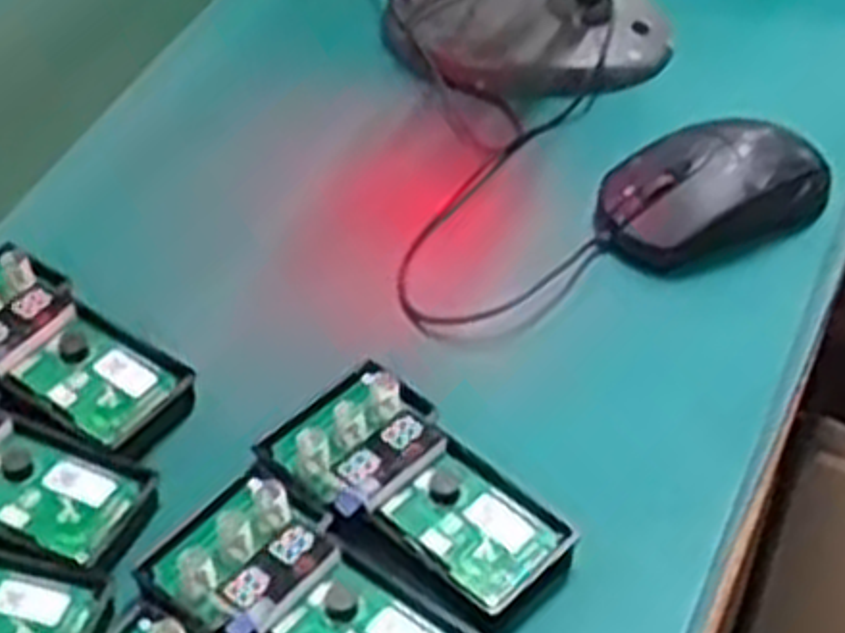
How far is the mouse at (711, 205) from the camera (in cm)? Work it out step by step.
Opposite edges: (595, 230), (820, 152)
Actual span ≈ 10.8 cm
Apparent span = √((820 − 595)² + (230 − 152)²) = 238 px
Focal length ≈ 1520 px
Depth = focal length × actual span / apparent span = 1520 × 10.8 / 238 = 69.0 cm
